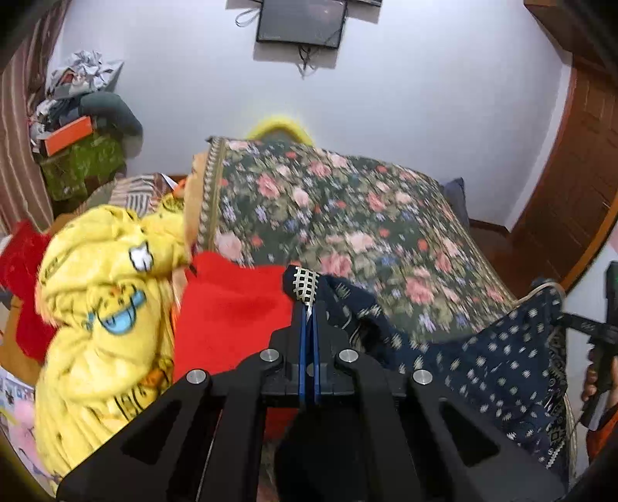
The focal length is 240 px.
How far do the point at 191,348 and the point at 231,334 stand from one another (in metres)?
0.05

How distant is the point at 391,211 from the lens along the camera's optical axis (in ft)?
1.61

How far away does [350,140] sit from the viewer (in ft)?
3.95

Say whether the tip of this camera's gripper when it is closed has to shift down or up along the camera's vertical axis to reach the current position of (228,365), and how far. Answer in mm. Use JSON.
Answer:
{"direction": "down", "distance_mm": 93}

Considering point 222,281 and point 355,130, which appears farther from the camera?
point 355,130

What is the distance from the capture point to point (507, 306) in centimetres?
37.5

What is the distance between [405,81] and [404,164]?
0.52 metres

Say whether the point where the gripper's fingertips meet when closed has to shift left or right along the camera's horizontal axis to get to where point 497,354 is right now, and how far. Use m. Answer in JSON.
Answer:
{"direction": "right", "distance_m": 0.208}

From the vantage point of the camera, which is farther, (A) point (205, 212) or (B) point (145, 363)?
(A) point (205, 212)

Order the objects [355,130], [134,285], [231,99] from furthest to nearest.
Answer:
[355,130], [231,99], [134,285]

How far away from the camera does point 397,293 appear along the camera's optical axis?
348 millimetres

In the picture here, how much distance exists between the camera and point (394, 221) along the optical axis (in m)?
0.47

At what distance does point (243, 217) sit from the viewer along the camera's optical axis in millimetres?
401

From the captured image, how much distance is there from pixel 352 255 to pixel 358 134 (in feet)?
3.33

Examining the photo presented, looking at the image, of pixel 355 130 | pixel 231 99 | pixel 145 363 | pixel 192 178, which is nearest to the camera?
pixel 145 363

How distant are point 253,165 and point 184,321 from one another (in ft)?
1.05

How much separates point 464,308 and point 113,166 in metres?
1.65

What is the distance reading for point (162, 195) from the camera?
0.64m

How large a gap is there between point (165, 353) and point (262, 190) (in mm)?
320

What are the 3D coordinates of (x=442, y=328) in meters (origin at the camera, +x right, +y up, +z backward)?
(0.187, -0.112, -0.286)

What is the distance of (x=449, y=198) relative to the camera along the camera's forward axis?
1.27 m

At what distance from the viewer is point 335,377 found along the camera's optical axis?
7.0 cm

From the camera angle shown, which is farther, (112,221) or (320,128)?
(320,128)

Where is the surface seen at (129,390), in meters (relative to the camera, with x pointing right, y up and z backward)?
(-0.210, -0.165, -0.177)

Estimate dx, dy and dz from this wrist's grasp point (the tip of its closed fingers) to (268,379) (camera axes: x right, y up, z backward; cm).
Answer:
(-1.3, -0.8, 6.1)

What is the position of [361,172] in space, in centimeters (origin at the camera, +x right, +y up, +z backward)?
(13.3, 19.8, -58.0)

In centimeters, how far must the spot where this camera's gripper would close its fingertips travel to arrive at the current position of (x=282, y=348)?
4.9
